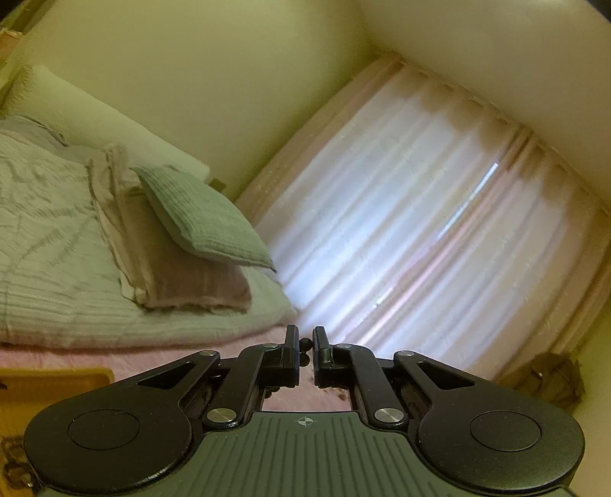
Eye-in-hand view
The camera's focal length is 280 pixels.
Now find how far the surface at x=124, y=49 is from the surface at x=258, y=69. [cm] 95 centimeters
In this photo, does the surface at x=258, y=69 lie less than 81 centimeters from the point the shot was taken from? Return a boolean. false
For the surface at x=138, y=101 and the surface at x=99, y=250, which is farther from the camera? the surface at x=138, y=101
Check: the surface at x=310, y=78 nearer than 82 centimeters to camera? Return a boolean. false
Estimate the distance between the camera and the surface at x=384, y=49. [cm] 192 centimeters
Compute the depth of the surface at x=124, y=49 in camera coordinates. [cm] 98 centimeters
